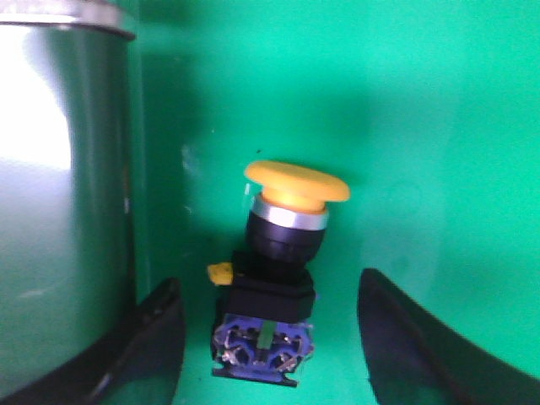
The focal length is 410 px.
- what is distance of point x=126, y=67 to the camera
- 106 millimetres.
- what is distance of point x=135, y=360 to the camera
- 77 millimetres.
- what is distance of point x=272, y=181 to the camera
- 133 millimetres.
